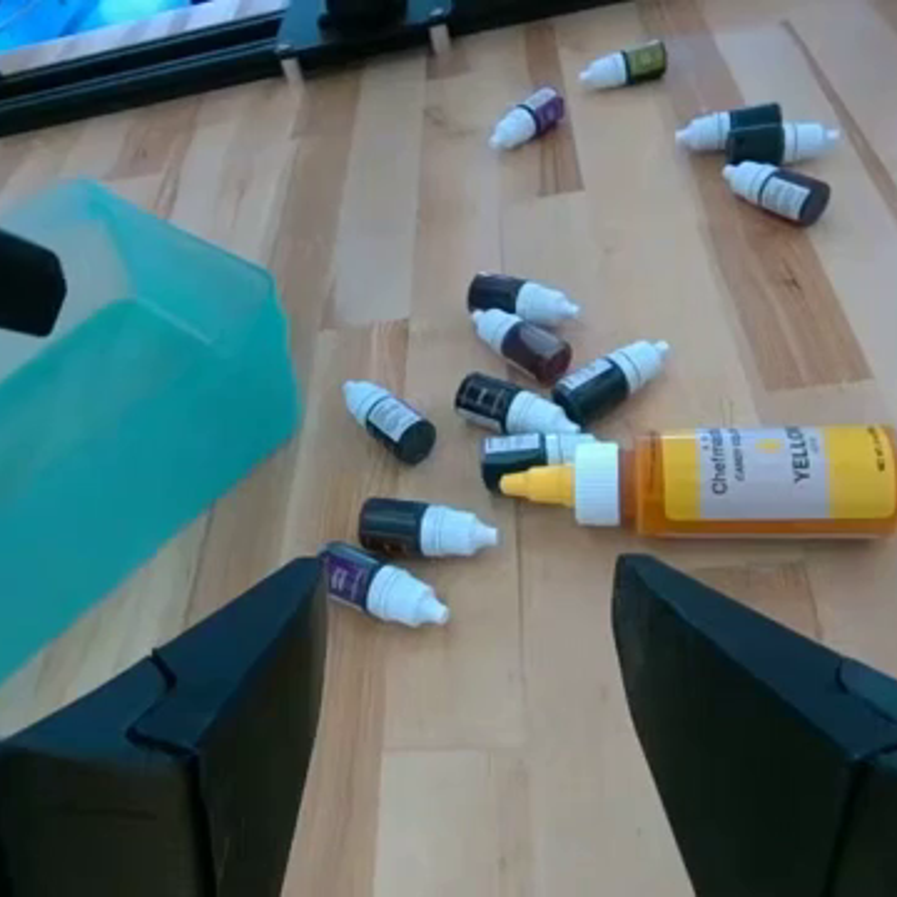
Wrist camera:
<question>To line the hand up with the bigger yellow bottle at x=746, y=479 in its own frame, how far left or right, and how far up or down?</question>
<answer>93 millimeters to the right and 34 millimeters down</answer>
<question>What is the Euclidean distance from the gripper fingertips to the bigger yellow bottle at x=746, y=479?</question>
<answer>About 162 millimeters</answer>
